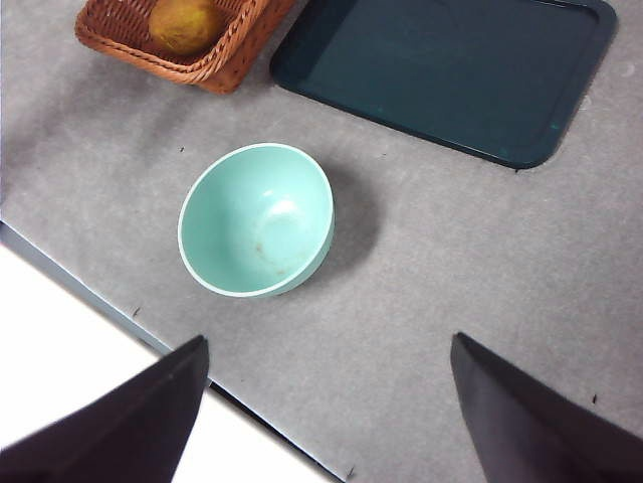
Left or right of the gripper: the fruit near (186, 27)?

left

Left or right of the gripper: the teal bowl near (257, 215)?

left

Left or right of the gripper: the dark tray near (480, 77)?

right

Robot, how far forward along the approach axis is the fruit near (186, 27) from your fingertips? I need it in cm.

37.4

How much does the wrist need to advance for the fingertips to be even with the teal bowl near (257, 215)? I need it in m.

0.261

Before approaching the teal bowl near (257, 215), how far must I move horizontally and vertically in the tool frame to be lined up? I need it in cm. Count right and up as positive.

[-6.1, -4.7]

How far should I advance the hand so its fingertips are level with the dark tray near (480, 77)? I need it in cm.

29.4

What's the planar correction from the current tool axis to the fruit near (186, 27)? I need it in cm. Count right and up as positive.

[-13.7, 10.4]

